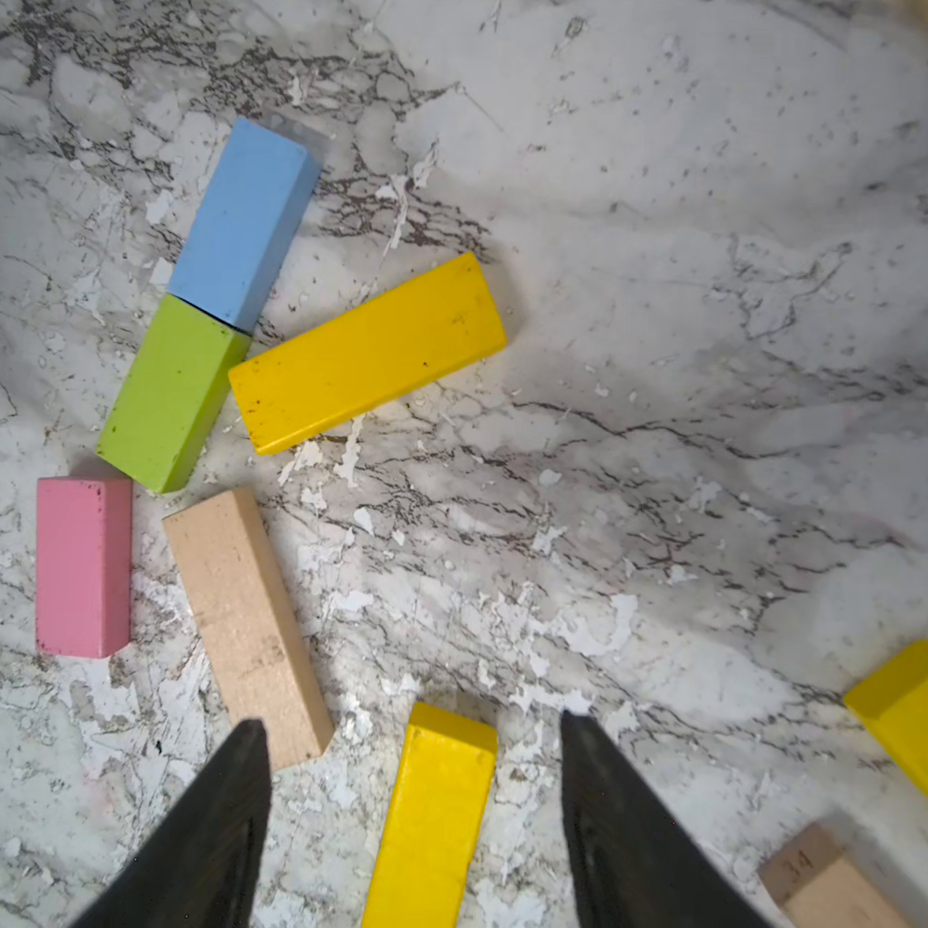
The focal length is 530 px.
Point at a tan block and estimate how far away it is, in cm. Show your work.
Pixel: (220, 544)
Edge pixels: (205, 647), (294, 616)
Size in the image = √((294 − 205)² + (647 − 616)²) = 94 px
True size ≈ 3.2 cm
Distance = focal length × true size ÷ size in the image = 530 × 3.2 ÷ 94 = 18.0 cm
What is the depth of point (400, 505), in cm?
18.8
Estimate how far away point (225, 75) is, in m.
0.195
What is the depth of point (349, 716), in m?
0.193
